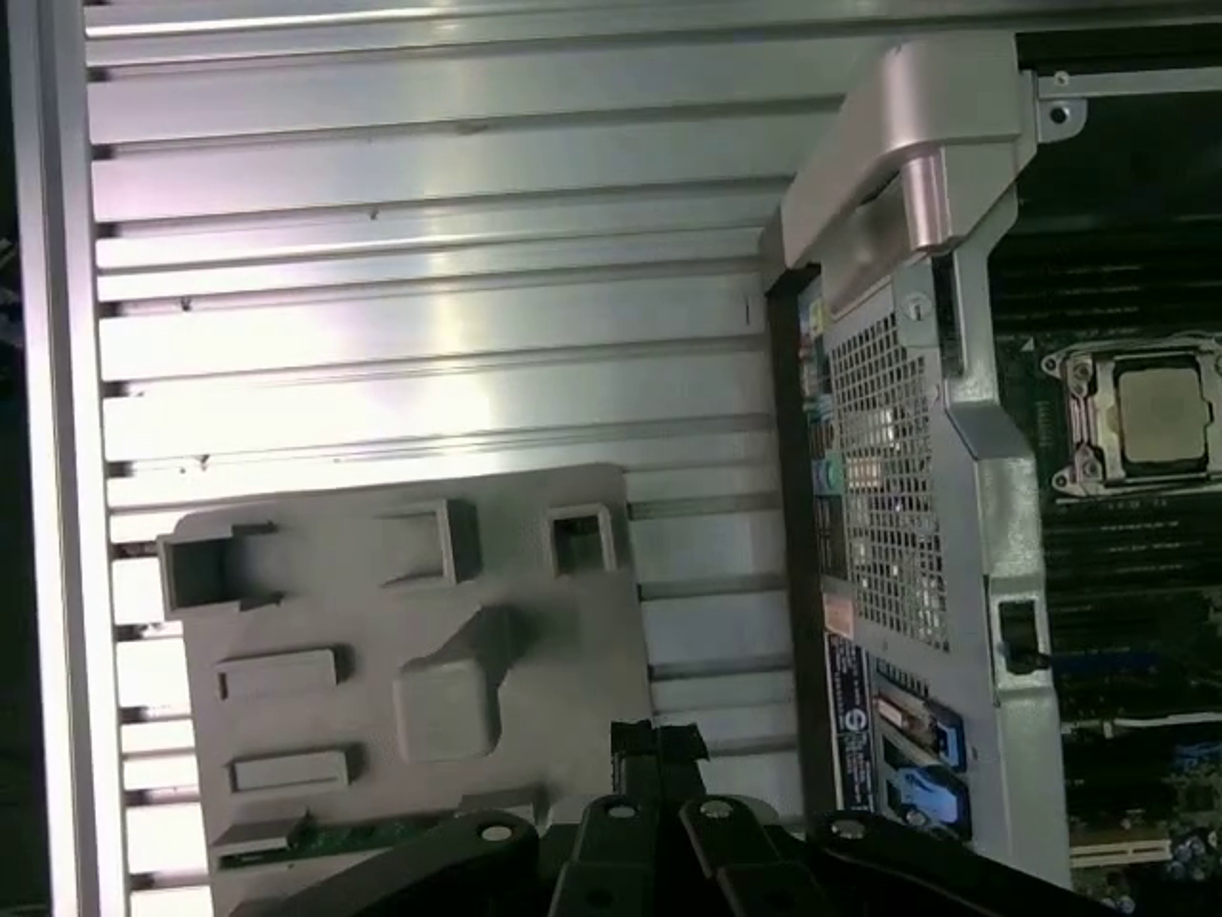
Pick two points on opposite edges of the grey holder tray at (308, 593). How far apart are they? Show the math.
Real span ≈ 21.8 cm
Edges: (191, 716), (645, 641)
Span in the image = √((645 - 191)² + (716 - 641)²) = 460 px
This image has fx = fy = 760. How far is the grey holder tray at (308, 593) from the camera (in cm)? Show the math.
Distance = focal length · real span / span in the image = 760 · 21.8 / 460 = 36.0 cm
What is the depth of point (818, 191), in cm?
27.2
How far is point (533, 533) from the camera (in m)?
0.36
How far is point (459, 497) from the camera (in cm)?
36.3
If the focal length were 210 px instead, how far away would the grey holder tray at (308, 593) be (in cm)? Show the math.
Distance = focal length · real span / span in the image = 210 · 21.8 / 460 = 10.0 cm
